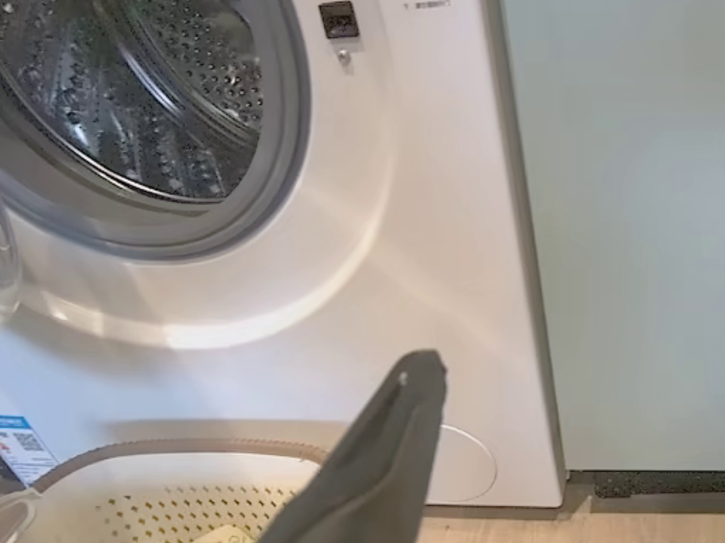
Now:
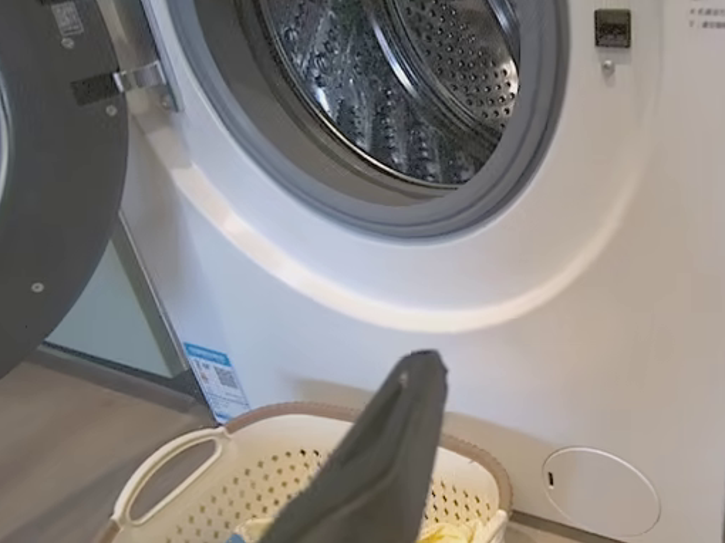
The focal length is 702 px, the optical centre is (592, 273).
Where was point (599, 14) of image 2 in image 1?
[323, 8]
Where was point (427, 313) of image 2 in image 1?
[225, 326]
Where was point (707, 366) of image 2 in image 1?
[504, 324]
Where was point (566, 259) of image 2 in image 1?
[350, 245]
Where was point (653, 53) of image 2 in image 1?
[379, 38]
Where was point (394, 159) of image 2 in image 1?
[171, 185]
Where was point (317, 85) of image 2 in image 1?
[71, 123]
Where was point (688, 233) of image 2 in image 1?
[452, 198]
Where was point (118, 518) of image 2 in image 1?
out of view
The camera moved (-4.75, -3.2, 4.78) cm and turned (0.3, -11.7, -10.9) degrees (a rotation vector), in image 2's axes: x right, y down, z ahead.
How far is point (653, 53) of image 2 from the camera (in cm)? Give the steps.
Match in image 1: (379, 38)
Lens distortion: small
With the camera's turn undone = (379, 38) rotated by (-0.3, 11.7, 10.9) degrees = (573, 28)
Disparity in x = 573 - 653 = -80 px
Pixels from centre = 573 - 592 = -19 px
Depth = (focal length * move right - pixels from centre * move ahead) / disparity = (702 * (-4.75) - (-19) * 4.78) / (-80) = (-3334.5 - (-90.82)) / (-80) = -3243.68 / (-80) = 40.5 cm
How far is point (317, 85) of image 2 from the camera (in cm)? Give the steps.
Match in image 1: (71, 123)
Lens distortion: too large to triangulate
Depth by eye ~ 59.8 cm
